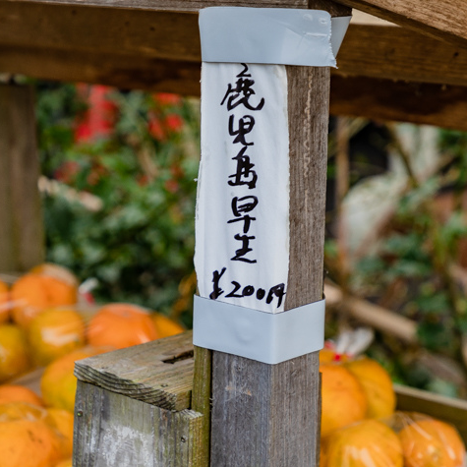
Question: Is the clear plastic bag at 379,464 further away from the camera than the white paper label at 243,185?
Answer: Yes.

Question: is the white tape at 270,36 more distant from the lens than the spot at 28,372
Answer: No.

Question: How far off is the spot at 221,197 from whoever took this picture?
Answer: Somewhere near 110.2 cm.

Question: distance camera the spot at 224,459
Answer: 114.7 cm from the camera.

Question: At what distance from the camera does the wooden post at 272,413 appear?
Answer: Estimated at 111.0 cm.

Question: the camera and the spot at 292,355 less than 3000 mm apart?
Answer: Yes.

